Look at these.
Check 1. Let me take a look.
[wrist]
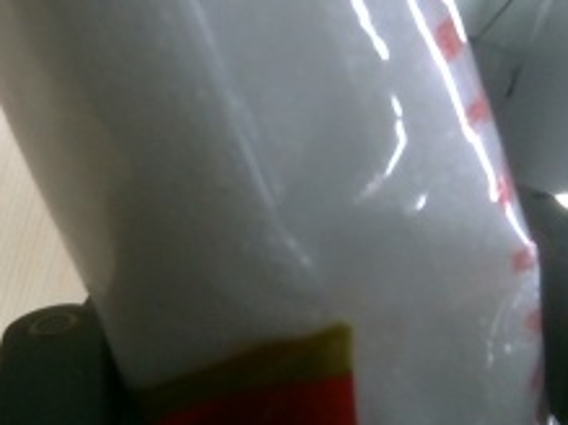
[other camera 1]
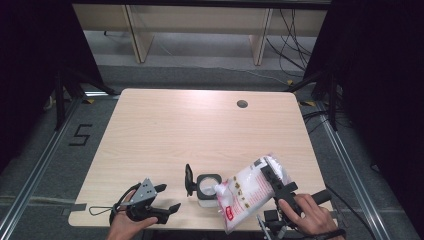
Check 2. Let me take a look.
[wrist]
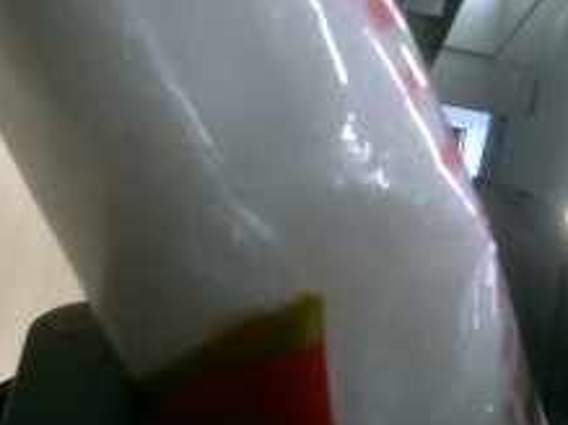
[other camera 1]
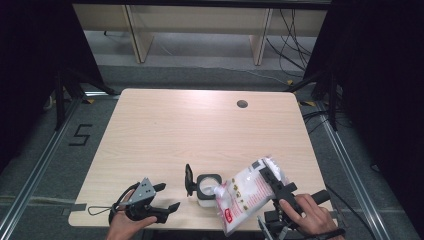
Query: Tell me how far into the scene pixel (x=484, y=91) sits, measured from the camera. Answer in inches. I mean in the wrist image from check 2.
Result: 147.2 in or so.
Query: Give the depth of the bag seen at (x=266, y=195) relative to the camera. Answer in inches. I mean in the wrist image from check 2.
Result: Somewhere near 2.4 in.
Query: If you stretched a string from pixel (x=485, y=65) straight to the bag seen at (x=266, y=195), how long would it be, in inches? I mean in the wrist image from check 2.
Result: Roughly 157.8 in.
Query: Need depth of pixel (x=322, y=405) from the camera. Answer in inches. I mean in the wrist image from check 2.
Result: 2.5 in from the camera.
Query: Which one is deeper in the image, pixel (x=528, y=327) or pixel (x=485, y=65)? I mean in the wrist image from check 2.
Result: Looks like pixel (x=485, y=65).
